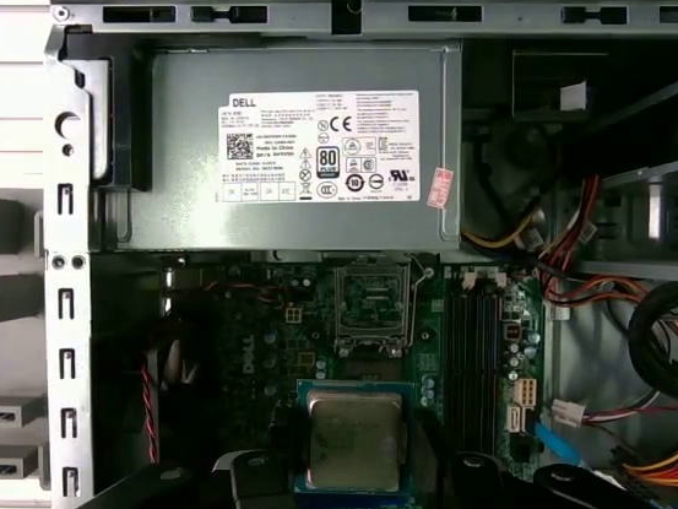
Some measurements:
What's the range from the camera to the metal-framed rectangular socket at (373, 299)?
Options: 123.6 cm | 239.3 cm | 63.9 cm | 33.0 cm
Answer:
33.0 cm
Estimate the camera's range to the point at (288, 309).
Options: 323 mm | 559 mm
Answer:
323 mm
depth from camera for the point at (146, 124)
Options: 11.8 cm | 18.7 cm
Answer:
18.7 cm
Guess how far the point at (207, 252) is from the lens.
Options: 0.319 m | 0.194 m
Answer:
0.194 m
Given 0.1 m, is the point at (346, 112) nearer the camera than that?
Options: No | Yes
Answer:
No
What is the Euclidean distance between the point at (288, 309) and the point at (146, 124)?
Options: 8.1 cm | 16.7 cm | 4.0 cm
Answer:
16.7 cm
